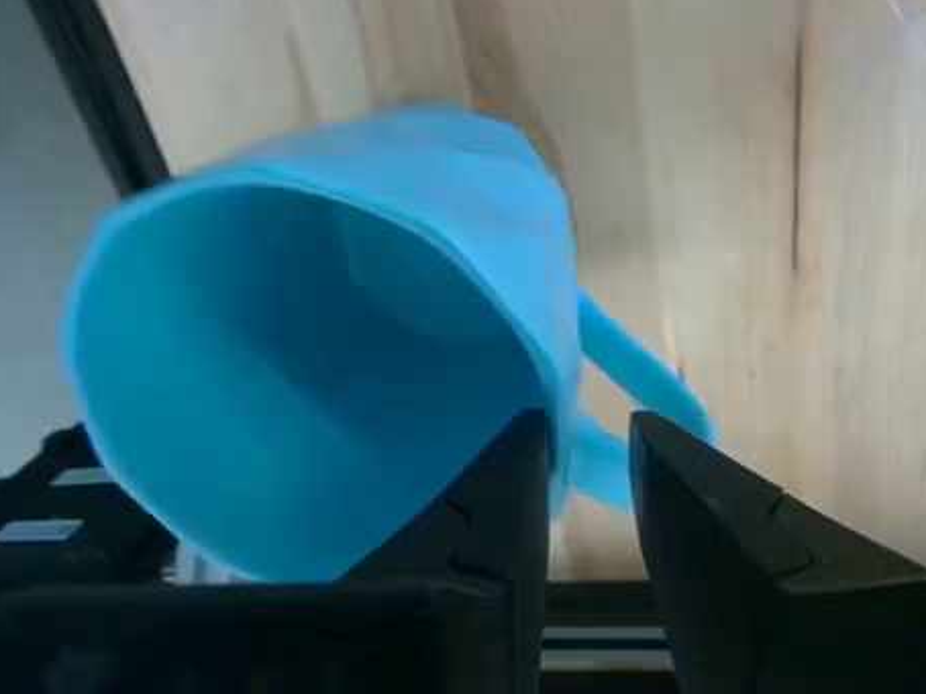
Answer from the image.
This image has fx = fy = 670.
Measured at the fingertips, my distance to the handle at pixel <633, 368> is 55 millimeters.
The approach depth from the fingertips to the light-blue mug at pixel <331, 348> is about 60 millimeters.
With respect to the gripper tips, the lateral displacement of the light-blue mug at pixel <331, 348> is 64 millimeters to the left.
